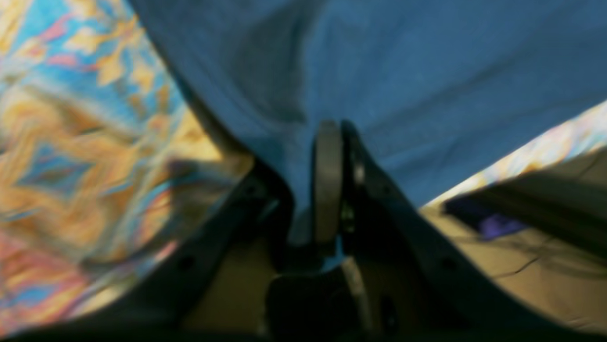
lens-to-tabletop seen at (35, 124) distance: 7.1 inches.
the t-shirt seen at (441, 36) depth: 7.3 inches.
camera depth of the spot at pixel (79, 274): 8.0 inches.
